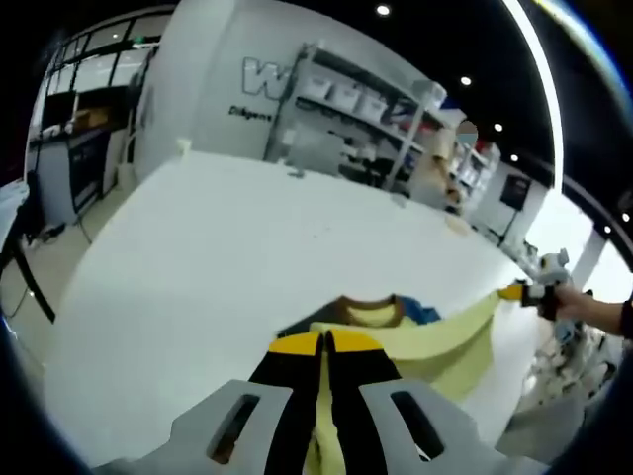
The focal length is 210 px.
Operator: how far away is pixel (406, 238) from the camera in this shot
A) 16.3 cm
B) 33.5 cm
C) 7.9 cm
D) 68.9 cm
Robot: D
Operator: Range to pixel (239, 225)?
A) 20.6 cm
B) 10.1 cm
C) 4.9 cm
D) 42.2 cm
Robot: D
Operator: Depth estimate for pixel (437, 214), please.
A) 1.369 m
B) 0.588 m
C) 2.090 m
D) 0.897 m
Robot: A
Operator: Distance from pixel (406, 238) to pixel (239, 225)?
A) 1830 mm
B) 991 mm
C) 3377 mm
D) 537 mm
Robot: D
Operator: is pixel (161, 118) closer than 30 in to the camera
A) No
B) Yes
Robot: A
